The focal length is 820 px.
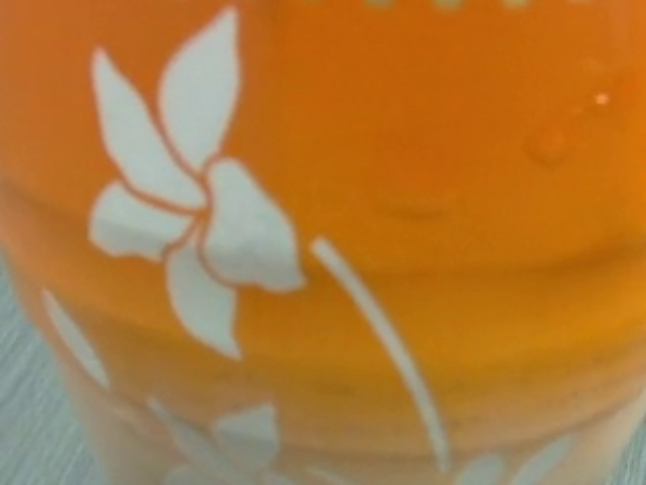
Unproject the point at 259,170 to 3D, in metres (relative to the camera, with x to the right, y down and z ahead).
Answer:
(-0.003, -0.004, 0.046)

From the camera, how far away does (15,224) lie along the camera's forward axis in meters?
0.05

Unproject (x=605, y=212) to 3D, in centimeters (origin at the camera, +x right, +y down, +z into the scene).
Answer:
(1.7, -0.2, 4.7)

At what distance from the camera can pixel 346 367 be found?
0.163 feet

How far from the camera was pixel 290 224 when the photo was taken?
4.6 cm

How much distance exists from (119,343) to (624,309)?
0.108ft

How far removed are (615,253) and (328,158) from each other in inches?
0.74

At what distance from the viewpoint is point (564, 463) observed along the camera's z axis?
0.06 metres

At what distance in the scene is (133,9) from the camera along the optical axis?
0.04 metres

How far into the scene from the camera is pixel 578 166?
4.6cm

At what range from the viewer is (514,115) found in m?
0.04

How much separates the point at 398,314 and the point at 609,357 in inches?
0.62

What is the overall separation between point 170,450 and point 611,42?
39mm

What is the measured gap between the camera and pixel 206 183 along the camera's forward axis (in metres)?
0.05

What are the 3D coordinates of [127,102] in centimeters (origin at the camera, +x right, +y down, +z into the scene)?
(-1.1, -0.8, 4.6)

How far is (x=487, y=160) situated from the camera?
0.04 meters
